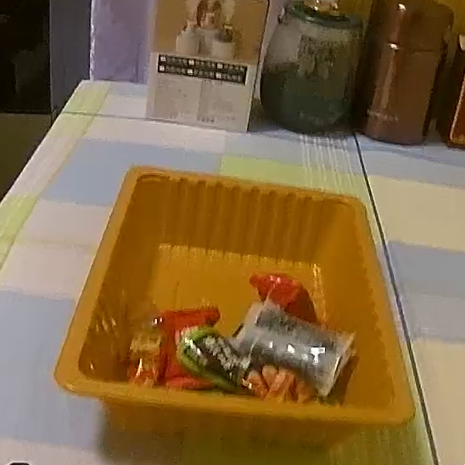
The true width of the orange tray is 0.21 meters.
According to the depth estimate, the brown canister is 0.73 meters from the camera.
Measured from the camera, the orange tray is 0.57 meters away.
